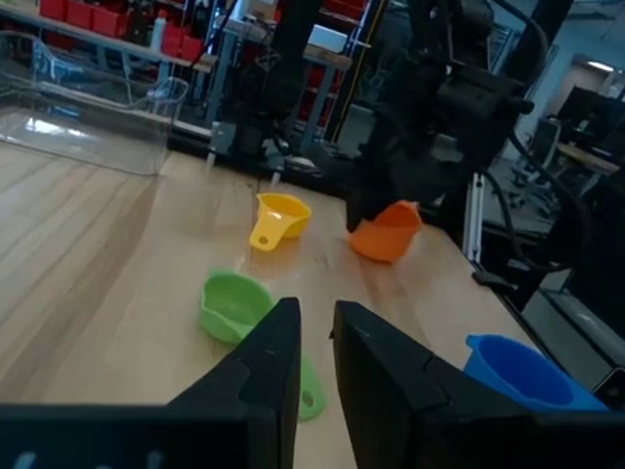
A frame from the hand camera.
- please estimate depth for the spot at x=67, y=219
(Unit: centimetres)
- 42.5 centimetres
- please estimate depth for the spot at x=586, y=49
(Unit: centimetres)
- 461.0 centimetres
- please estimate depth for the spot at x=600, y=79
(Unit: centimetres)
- 459.5 centimetres
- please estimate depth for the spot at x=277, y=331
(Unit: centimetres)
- 8.5 centimetres
